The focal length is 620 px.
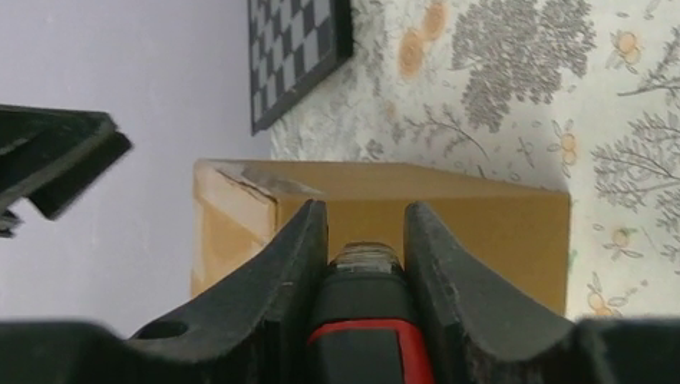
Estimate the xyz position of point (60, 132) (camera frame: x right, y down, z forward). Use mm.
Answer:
(-163, -36, 370)

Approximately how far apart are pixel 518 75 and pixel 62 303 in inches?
26.35

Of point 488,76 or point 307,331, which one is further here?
point 488,76

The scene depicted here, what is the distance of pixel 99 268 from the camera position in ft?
2.712

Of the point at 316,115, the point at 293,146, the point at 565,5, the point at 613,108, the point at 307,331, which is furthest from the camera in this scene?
the point at 293,146

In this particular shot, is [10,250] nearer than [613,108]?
No

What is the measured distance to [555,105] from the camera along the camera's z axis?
1.090 ft

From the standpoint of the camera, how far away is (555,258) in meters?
0.323

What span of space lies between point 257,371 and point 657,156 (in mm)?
259

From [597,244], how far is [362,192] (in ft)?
0.403

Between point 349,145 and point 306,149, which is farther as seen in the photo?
point 306,149

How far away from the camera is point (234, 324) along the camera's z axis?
0.079 m

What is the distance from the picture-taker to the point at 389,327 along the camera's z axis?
92mm

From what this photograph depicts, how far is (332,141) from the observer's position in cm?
63.1

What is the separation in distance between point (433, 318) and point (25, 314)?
815 millimetres

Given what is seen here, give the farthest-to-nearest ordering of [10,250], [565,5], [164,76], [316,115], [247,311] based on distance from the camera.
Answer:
[164,76]
[10,250]
[316,115]
[565,5]
[247,311]

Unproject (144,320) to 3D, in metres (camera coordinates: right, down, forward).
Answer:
(-0.255, 0.166, 0.840)

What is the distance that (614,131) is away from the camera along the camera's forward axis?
0.295 meters

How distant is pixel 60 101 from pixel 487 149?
64.4 centimetres

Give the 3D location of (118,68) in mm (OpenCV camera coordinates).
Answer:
(-305, -172, 859)

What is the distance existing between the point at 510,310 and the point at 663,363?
0.167 feet

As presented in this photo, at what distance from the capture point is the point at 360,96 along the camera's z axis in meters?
0.566

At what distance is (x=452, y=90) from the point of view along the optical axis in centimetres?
42.4
